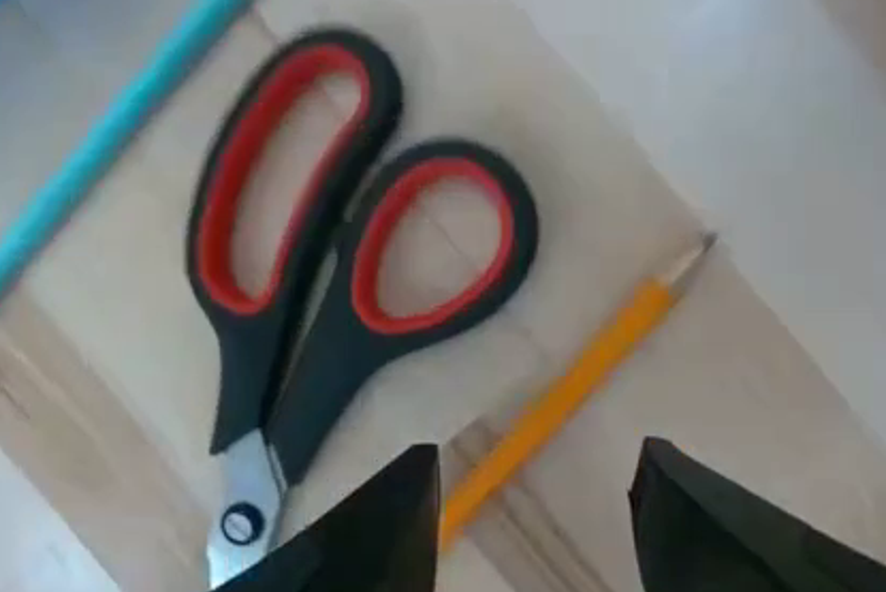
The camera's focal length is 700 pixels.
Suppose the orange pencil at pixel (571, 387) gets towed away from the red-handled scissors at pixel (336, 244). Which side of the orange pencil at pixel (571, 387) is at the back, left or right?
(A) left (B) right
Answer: A
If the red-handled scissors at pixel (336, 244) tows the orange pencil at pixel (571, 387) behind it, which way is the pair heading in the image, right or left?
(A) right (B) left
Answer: B
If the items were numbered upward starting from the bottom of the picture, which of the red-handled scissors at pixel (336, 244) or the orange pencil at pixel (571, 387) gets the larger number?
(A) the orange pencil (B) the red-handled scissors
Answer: B
